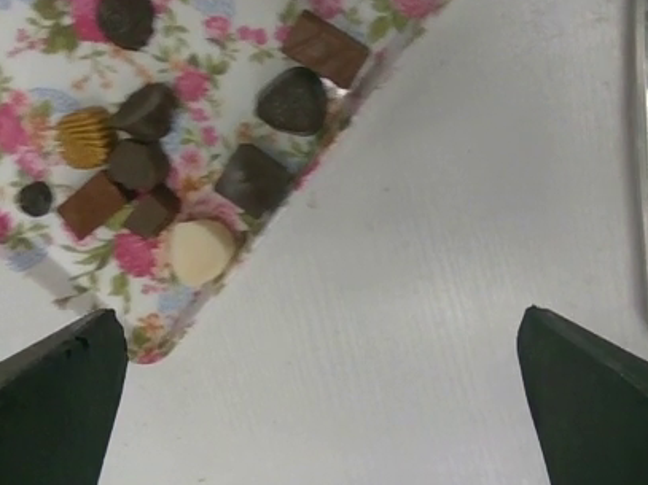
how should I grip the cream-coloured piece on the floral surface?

lightly, by its sides, so it isn't crushed

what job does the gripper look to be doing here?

probably picking or sorting chocolates

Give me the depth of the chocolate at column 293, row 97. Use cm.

30.1 cm

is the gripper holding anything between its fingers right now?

no

